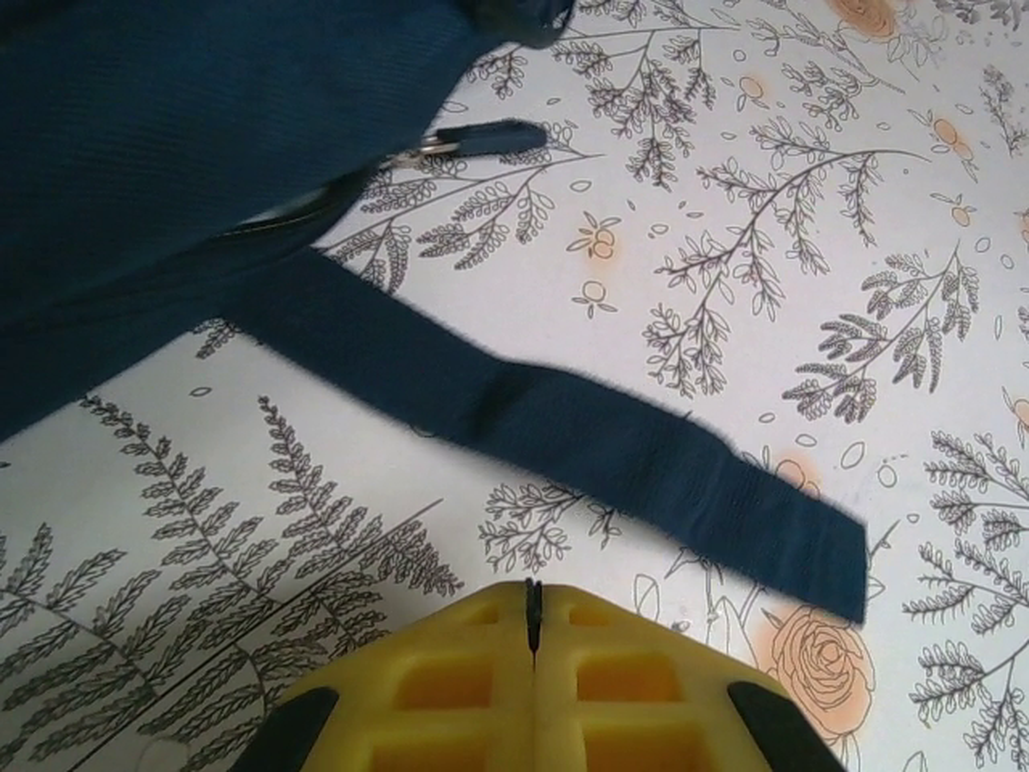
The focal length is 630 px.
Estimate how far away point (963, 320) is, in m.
0.196
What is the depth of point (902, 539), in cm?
15.4
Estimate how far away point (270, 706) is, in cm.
9.6
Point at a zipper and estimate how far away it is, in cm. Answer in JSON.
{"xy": [502, 137], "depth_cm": 15.2}
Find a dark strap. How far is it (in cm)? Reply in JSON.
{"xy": [640, 459], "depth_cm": 13.2}
